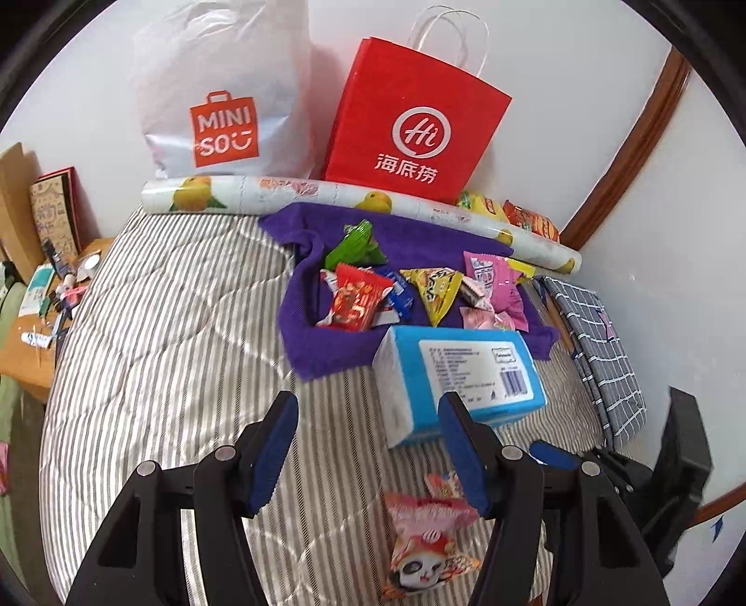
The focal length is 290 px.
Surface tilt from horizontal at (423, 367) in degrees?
6°.
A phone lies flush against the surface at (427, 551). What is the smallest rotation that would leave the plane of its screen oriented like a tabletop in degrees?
30°.
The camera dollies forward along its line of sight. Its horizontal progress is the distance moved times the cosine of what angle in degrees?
45°.
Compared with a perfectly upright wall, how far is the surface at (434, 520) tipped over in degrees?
49°.
